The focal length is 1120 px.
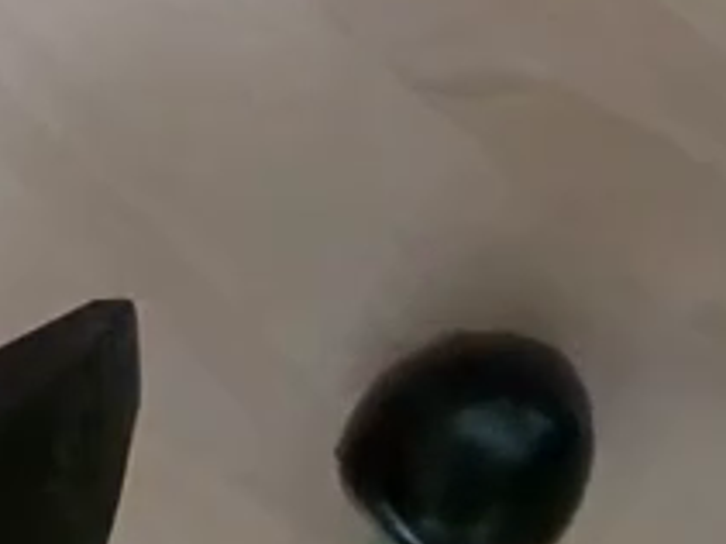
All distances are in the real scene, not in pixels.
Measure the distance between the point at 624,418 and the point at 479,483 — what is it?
23mm

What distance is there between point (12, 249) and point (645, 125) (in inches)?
2.71

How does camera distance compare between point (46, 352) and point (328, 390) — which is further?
point (328, 390)

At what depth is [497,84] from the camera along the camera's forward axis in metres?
0.112

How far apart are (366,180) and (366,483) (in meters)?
0.030

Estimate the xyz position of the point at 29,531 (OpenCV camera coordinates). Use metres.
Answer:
(-0.024, 0.019, 0.083)

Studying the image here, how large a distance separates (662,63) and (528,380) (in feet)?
0.112

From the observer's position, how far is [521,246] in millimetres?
116

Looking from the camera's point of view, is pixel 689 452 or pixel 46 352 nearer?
pixel 46 352

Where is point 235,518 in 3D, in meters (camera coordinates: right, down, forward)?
(-0.014, 0.027, 0.129)

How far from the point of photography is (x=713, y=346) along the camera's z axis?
0.118 metres

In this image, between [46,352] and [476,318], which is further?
[476,318]

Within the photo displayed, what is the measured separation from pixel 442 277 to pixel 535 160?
1.6 cm

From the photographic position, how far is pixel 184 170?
11.8cm

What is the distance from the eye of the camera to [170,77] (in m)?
0.115

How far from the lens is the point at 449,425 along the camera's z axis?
108mm

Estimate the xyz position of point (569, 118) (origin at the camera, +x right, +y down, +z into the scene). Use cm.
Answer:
(2.1, -1.6, 11.2)

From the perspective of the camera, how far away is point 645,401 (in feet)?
0.394

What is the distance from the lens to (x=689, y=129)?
111 mm

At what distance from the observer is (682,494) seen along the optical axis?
0.123 meters
